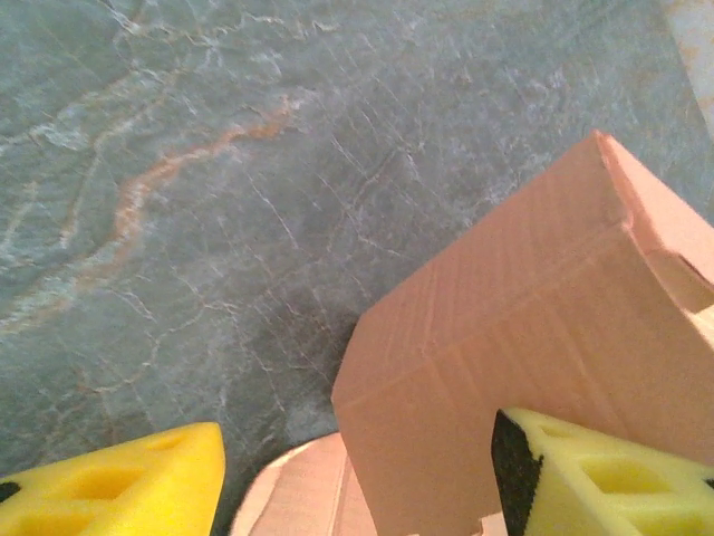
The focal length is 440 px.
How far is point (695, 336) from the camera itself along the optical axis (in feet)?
0.236

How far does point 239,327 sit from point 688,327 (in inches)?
4.62

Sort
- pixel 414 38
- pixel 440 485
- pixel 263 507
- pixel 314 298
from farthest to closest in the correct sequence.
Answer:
pixel 414 38, pixel 314 298, pixel 263 507, pixel 440 485

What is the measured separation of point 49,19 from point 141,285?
8.5cm

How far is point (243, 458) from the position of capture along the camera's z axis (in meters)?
0.135

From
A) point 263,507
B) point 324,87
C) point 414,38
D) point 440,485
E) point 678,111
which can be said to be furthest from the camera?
point 678,111

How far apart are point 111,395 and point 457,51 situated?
24.7 cm

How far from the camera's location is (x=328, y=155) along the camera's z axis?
0.181 metres

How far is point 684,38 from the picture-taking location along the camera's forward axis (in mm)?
603

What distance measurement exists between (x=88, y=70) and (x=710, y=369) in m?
0.173

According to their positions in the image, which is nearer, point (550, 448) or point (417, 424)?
point (550, 448)

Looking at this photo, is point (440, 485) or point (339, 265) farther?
point (339, 265)

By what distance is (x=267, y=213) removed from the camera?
15.9cm

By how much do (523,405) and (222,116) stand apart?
13.5cm

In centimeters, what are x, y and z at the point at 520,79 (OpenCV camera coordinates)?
(11.2, -12.5, 28.9)

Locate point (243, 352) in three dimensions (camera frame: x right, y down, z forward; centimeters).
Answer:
(-3.5, 2.7, 14.2)

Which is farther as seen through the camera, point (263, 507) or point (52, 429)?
point (263, 507)

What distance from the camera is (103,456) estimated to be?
0.074m

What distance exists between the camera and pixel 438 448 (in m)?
0.108

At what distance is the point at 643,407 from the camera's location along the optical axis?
78 millimetres

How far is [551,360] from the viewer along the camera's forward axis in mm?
87

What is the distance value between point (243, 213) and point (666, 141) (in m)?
0.456

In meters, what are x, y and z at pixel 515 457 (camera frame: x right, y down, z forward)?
(0.030, 0.035, 0.080)
